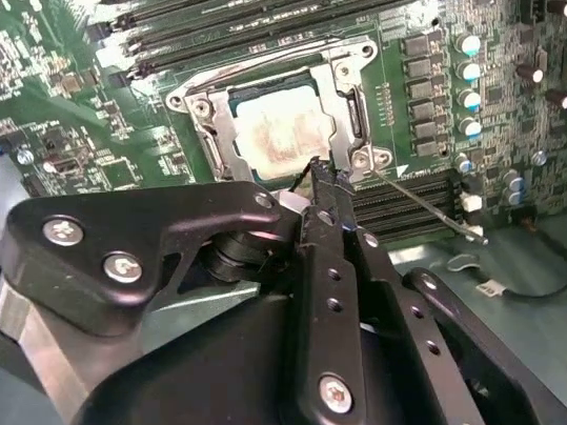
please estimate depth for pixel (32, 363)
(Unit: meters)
0.070 m
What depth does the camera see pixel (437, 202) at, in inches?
9.1 in
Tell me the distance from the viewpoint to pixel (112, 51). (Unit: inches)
6.9 in
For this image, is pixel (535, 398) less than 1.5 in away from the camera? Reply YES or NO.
NO
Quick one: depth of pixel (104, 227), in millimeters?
76 mm
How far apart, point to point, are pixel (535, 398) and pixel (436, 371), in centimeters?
2.9 cm
